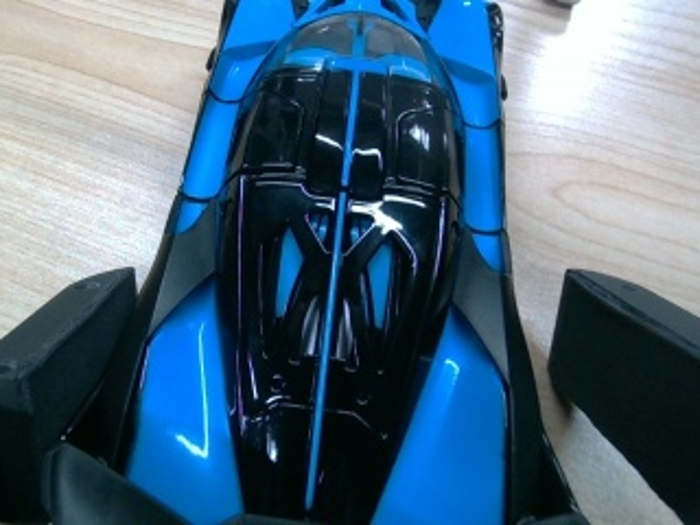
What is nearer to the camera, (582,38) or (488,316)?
(488,316)

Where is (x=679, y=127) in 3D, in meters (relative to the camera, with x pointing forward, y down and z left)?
(0.136, -0.036, -0.089)

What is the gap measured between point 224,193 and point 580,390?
6.9cm

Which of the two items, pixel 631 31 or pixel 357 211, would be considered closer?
pixel 357 211

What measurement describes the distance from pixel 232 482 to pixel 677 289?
0.346 feet

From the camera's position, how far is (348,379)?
0.222 ft

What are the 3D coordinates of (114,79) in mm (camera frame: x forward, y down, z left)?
(130, -53, 68)

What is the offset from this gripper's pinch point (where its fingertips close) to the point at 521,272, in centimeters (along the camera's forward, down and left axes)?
(0.0, -0.4, -4.0)

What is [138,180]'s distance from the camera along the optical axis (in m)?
0.117

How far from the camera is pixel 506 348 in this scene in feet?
0.244

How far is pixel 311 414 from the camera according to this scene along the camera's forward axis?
6.6 centimetres

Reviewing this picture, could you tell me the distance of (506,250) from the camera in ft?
0.268

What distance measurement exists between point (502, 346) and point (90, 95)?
125 millimetres

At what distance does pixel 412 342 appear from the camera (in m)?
0.071

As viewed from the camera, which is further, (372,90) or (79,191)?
(79,191)

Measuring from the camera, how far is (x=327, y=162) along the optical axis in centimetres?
7.5

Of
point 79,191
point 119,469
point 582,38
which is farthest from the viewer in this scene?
point 582,38

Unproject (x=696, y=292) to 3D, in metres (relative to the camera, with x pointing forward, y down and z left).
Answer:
(0.114, 0.007, -0.078)

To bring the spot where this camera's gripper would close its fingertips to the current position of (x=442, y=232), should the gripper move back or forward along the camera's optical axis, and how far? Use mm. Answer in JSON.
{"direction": "back", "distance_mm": 37}

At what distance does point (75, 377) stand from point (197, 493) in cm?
2.4

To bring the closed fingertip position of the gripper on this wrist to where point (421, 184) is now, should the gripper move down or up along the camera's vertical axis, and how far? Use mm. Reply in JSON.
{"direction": "up", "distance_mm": 19}

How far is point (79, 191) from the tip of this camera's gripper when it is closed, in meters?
0.071

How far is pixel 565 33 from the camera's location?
0.151 meters

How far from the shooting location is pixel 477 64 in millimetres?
92

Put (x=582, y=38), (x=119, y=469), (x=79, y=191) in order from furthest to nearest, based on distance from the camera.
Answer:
1. (x=582, y=38)
2. (x=79, y=191)
3. (x=119, y=469)

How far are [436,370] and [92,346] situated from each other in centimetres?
5.2

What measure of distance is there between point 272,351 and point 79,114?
100mm
